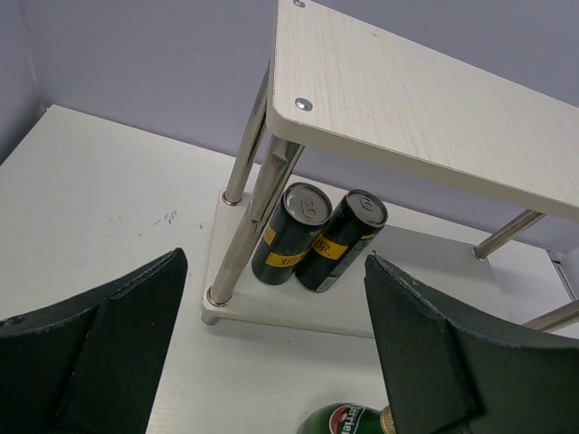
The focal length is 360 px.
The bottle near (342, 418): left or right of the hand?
Right.
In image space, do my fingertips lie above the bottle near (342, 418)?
Yes.
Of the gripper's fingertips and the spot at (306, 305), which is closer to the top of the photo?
The gripper's fingertips.
